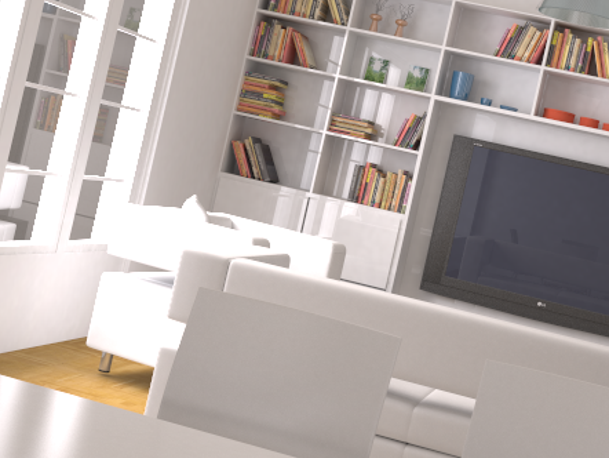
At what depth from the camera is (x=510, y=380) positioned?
8.49 ft

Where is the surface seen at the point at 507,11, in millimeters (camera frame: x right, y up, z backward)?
(1335, 1426, -7895)

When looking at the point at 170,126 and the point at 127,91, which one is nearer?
the point at 127,91

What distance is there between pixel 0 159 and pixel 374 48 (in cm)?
344

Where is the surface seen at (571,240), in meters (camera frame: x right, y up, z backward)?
(1.75, -0.08, -7.95)

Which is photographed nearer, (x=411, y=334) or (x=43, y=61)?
(x=411, y=334)

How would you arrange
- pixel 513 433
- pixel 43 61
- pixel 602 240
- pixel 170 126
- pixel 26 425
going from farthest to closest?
pixel 602 240, pixel 170 126, pixel 43 61, pixel 513 433, pixel 26 425

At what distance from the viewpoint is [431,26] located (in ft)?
27.2

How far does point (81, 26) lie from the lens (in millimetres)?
6163

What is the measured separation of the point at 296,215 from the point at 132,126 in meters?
1.60

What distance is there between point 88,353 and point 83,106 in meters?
1.29

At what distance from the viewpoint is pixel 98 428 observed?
219cm

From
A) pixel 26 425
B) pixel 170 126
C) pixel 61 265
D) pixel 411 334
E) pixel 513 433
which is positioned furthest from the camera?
pixel 170 126

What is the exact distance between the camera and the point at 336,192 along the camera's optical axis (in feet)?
27.8

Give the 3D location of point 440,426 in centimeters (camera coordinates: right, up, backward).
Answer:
(46, -66, -413)

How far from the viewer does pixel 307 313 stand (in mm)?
2742

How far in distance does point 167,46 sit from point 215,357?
15.1ft

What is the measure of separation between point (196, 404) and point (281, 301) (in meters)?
1.58

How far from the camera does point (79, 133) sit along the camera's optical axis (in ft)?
20.7

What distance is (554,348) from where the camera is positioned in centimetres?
402

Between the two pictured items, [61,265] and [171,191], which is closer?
[61,265]

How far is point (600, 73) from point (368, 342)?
5.52 meters

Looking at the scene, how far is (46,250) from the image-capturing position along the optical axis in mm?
6297
